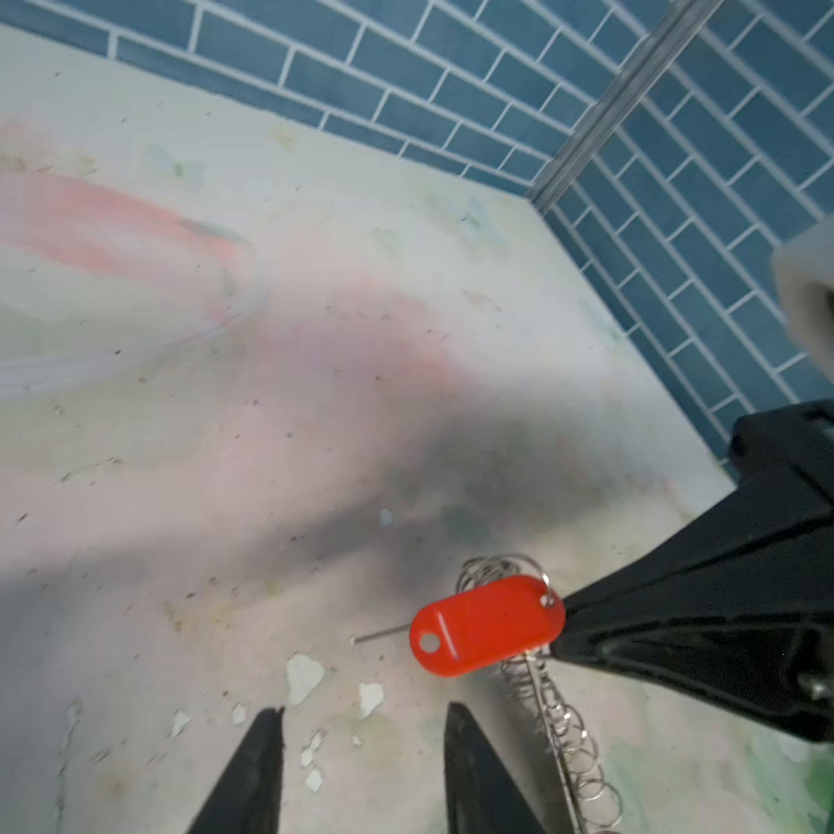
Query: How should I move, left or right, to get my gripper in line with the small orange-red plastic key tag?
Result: right
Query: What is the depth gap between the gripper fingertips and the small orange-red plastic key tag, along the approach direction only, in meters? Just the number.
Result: 0.032
